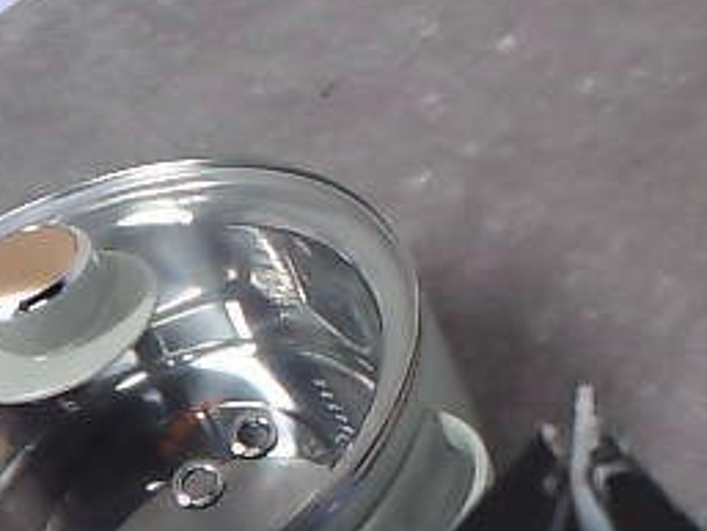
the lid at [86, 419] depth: 0.559 meters.
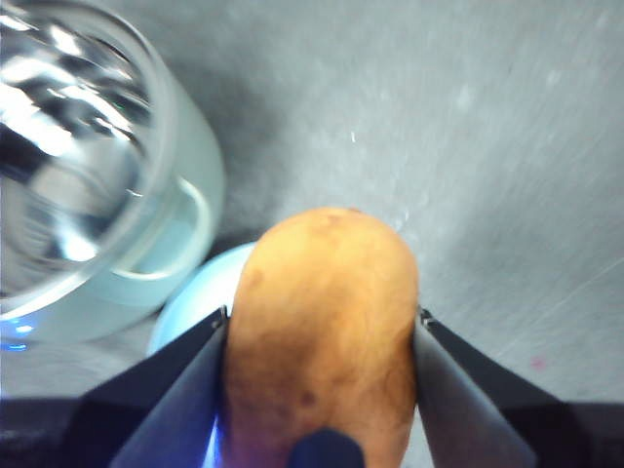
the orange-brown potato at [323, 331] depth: 0.099 meters.
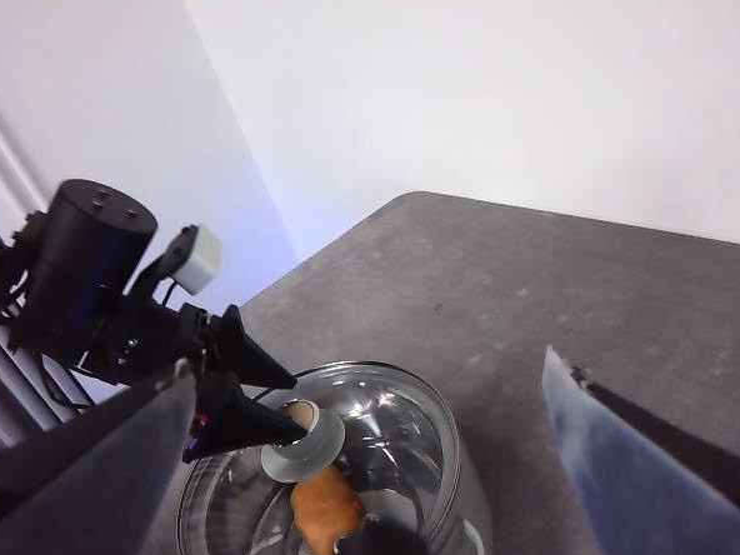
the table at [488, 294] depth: 0.795 meters.
